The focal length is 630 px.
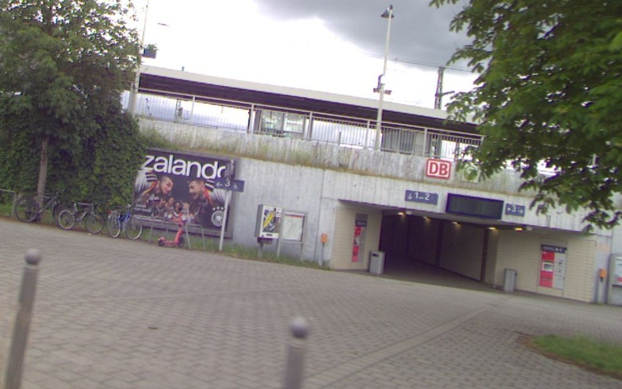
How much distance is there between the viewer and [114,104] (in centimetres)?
2227

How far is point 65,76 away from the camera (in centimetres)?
1768

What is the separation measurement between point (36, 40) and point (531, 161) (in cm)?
1376

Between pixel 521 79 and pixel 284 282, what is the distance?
602 cm

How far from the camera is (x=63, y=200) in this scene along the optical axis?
21.6 m

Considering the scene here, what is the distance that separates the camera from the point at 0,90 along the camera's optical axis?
17.9 meters

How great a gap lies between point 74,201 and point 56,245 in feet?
30.2

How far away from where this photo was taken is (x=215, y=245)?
2143 centimetres

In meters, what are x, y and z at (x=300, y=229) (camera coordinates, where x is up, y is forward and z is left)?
(-1.20, 22.84, 0.45)

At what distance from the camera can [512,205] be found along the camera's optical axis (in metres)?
25.7

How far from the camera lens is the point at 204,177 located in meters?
23.0

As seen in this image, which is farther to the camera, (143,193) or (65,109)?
(143,193)

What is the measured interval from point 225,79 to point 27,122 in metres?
16.5

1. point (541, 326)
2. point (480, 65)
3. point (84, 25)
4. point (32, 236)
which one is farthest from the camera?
point (84, 25)

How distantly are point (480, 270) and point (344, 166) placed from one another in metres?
8.13

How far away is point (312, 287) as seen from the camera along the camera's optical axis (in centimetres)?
1388

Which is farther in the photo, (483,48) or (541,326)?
(541,326)

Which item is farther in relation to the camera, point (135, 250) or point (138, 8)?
point (138, 8)

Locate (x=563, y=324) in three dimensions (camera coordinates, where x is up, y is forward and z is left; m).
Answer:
(-2.72, 15.33, -5.43)

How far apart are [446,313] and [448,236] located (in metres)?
19.7

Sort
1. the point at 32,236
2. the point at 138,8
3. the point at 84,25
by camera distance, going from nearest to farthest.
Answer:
the point at 32,236
the point at 84,25
the point at 138,8

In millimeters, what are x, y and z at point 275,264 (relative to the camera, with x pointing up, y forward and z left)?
(-2102, 20174, 1168)

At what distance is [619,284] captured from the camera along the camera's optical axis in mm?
26442
